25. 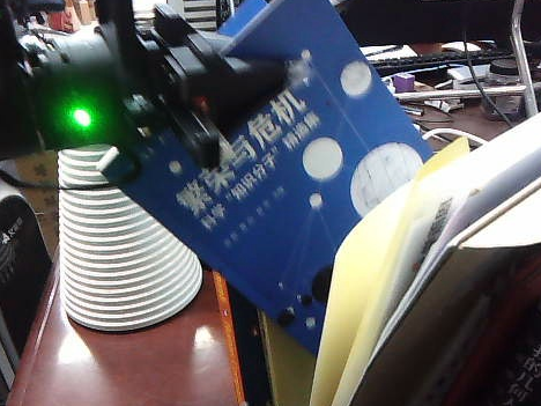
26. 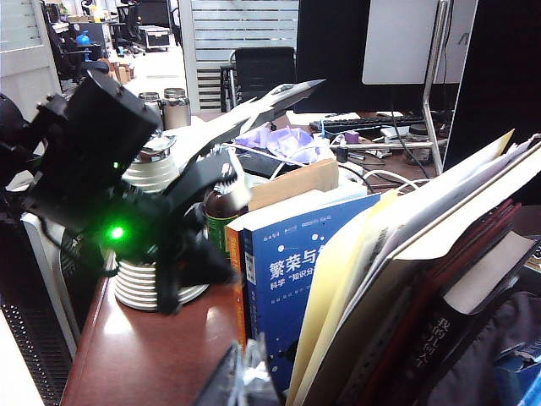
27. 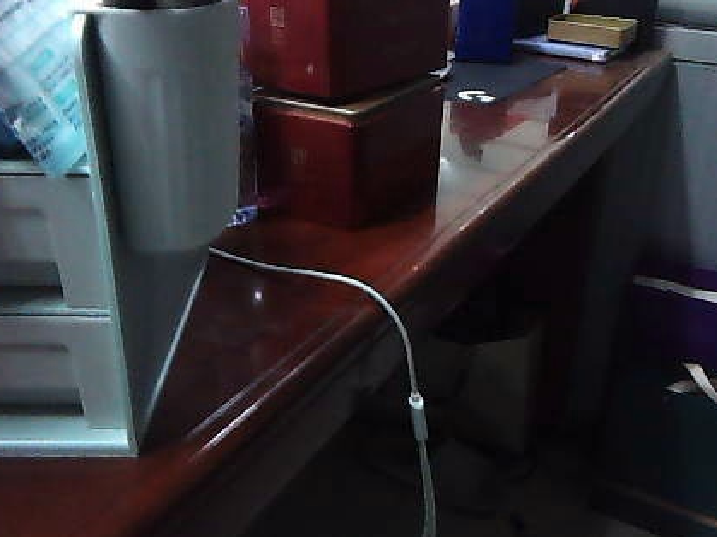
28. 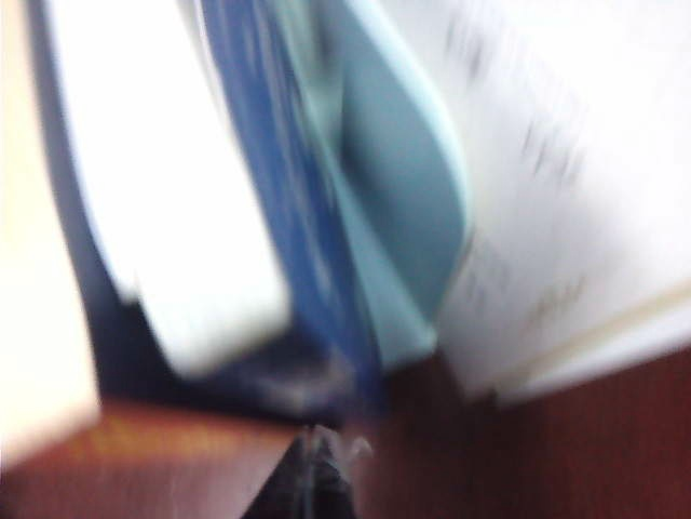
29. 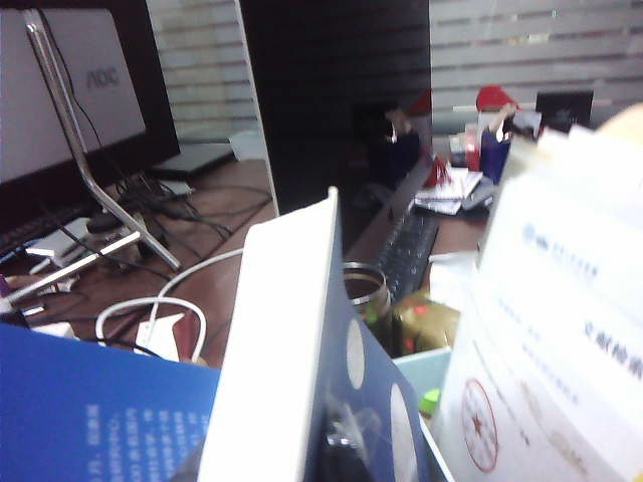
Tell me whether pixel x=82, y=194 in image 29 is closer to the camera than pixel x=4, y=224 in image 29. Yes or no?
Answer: no
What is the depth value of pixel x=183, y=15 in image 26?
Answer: about 254.5 cm
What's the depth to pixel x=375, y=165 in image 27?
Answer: about 58.0 cm
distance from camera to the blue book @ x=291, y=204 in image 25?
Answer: about 34.1 cm
